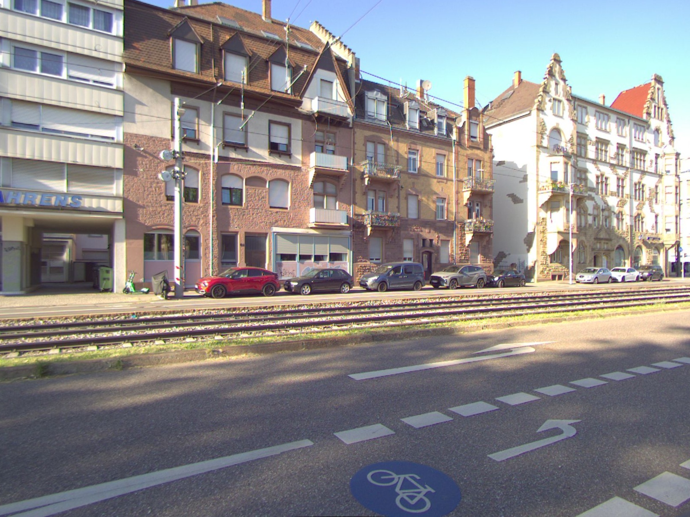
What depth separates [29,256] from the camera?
29704 mm

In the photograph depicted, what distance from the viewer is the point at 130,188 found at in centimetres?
2318

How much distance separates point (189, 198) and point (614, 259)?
1908 inches

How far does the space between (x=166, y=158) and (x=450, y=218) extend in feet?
73.2

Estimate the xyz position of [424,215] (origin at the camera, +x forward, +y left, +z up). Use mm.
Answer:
(34097, -6333, 3313)

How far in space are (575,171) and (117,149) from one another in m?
43.4

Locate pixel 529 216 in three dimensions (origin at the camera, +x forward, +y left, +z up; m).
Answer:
(41.27, -17.90, 3.88)

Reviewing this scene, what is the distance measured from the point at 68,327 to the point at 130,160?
618 inches

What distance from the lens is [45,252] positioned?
36.3 m

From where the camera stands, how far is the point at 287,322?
11.2m

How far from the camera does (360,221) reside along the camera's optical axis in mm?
30666

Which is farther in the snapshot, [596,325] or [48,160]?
[48,160]

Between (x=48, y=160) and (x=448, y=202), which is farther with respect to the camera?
(x=448, y=202)

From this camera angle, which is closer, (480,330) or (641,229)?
(480,330)

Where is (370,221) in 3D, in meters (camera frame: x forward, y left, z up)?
(30.13, -1.81, 2.49)

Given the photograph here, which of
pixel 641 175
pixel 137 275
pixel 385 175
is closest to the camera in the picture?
pixel 137 275

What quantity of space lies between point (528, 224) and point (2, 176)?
40211mm

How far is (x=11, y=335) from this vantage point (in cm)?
937

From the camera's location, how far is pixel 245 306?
14680mm

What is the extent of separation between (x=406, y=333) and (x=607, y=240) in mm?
49138

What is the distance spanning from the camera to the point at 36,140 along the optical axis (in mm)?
21026

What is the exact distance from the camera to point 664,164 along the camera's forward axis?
54424 mm

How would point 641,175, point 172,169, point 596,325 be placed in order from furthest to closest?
point 641,175
point 172,169
point 596,325
